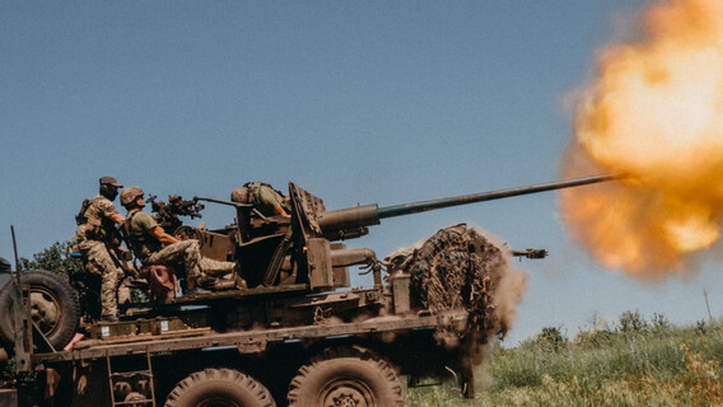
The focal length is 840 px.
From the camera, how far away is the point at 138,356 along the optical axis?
38.4 feet

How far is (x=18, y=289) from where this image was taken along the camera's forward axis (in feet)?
37.1

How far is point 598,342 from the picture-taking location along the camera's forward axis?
2062 cm

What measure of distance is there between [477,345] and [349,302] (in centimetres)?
189

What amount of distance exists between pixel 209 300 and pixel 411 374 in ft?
9.80

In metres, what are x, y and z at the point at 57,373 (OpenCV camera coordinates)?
(-4.12, 2.33, 11.64)

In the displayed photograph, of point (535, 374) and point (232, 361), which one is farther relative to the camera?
point (535, 374)

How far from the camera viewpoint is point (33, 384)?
11760mm

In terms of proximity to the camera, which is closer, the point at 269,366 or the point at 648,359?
the point at 269,366

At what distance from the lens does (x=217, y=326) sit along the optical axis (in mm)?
11891

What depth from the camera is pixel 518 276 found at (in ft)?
38.0

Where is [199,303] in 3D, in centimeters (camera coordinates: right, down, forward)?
(-225, 141, 1185)

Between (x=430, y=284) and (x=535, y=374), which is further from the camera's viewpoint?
(x=535, y=374)

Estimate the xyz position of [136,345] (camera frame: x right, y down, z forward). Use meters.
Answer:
(-2.97, 1.90, 11.32)

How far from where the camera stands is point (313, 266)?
11.7 metres

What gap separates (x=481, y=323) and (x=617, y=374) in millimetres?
5279

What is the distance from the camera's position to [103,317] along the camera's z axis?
468 inches

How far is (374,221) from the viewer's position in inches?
510

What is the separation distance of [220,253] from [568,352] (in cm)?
1016

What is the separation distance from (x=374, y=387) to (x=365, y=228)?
286 cm

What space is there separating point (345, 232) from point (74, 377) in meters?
4.33
